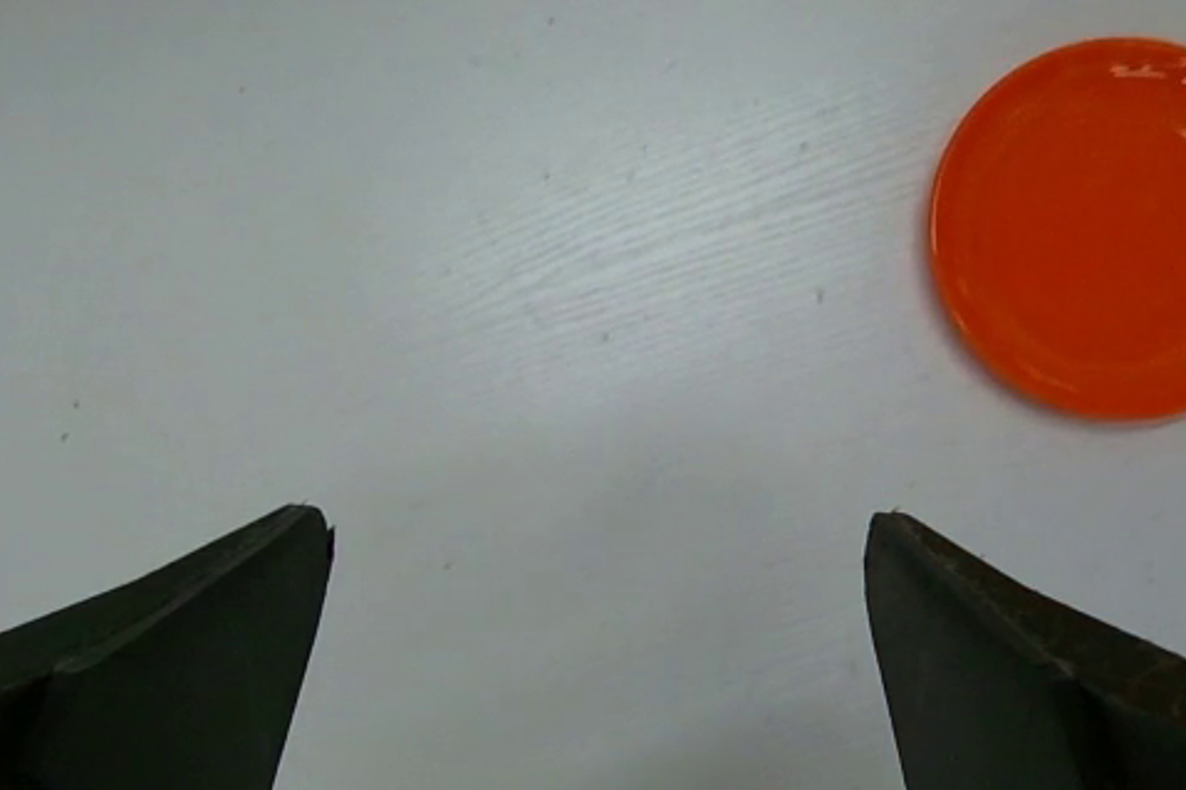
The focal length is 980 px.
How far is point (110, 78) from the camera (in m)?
0.425
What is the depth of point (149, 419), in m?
0.420
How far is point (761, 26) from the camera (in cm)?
40.6
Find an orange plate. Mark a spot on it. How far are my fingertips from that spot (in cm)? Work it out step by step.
Where the fingertips would meet: at (590, 532), depth ≈ 14.9 cm
Orange plate: at (1125, 204), depth ≈ 38.8 cm
Forward = object depth − fingertip depth = 38.8 − 14.9 = 23.9 cm
Right of the fingertips ≈ 20.7 cm
Down from the fingertips ≈ -10.5 cm
Total distance = √(forward² + right² + down²) = √(23.9² + 20.7² + (-10.5)²) = 33.3 cm
